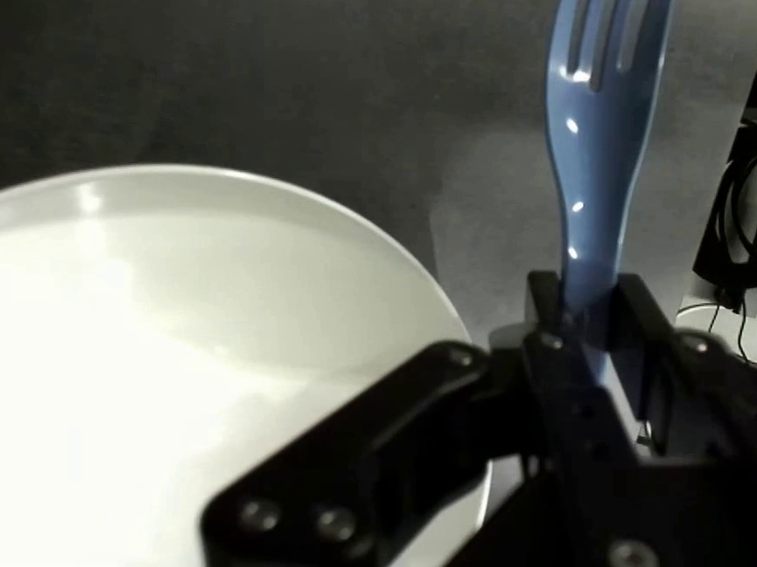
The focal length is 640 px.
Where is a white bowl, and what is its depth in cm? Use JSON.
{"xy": [164, 306], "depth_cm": 19.6}
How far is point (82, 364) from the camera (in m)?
0.19
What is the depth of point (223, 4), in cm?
21.3
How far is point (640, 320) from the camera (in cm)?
14.5
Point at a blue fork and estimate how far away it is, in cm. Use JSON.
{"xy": [599, 114], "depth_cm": 15.3}
